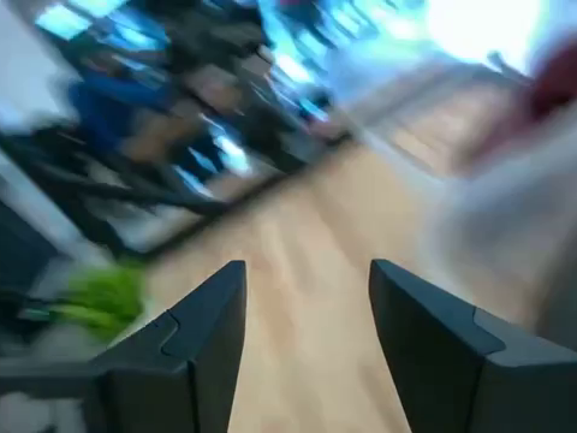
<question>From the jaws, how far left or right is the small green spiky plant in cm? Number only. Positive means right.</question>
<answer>-22.9</answer>
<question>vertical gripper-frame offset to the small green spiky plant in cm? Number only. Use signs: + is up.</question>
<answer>-21.5</answer>
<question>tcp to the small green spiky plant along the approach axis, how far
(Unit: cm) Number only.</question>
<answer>31.5</answer>
